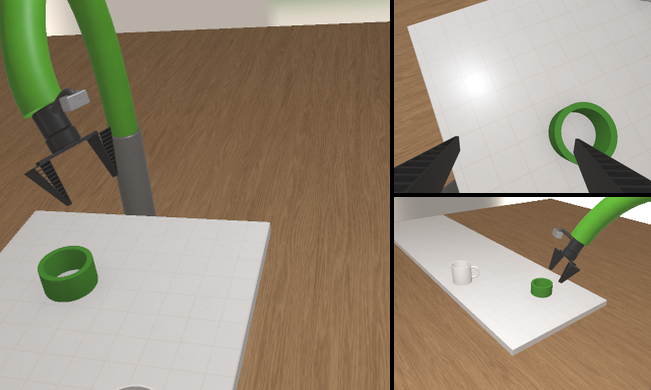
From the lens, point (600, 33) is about 338 millimeters away.
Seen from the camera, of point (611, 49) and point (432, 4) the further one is point (432, 4).
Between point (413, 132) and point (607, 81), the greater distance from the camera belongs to point (413, 132).
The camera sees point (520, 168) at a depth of 272 millimeters.
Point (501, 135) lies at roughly 283 millimeters from the camera.
